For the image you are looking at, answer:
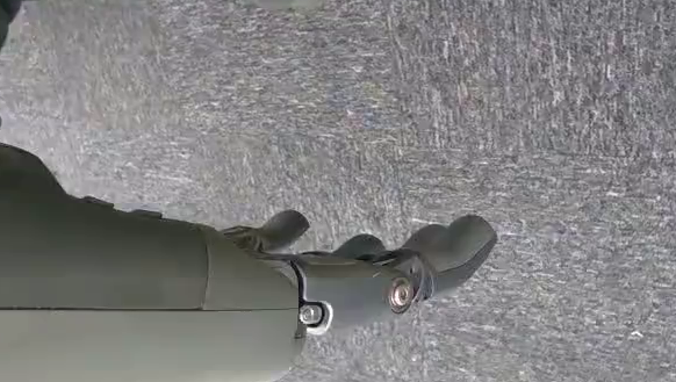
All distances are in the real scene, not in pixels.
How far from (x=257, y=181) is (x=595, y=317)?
635 mm

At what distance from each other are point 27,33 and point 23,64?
0.361 feet

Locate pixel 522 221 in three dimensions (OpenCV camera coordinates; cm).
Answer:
(26.3, 4.3, 70.9)

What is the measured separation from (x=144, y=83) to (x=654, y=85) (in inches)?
37.46

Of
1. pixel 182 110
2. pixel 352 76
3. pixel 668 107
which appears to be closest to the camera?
pixel 668 107

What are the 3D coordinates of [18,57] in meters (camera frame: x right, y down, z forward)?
(-0.864, -0.362, 1.363)

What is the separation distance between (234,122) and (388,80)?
36.3cm

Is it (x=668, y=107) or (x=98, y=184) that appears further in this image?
(x=98, y=184)

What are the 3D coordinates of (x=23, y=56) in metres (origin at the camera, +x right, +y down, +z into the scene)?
(-0.837, -0.360, 1.344)

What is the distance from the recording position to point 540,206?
0.68 m

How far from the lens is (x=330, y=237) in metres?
0.95

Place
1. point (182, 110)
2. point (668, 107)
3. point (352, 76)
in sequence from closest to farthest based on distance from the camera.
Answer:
point (668, 107)
point (352, 76)
point (182, 110)

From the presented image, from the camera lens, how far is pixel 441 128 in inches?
28.38

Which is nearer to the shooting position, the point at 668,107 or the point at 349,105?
the point at 668,107

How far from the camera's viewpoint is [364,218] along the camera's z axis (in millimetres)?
881

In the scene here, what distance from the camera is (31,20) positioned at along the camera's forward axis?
49.27 inches

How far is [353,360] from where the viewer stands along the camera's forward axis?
106.4 cm

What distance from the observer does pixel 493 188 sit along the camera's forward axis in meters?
0.71

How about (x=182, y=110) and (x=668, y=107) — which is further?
(x=182, y=110)

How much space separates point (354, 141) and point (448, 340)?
0.39m

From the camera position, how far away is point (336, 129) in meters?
0.83

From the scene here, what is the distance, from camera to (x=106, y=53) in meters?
1.13

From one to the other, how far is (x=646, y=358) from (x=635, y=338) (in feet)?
0.11
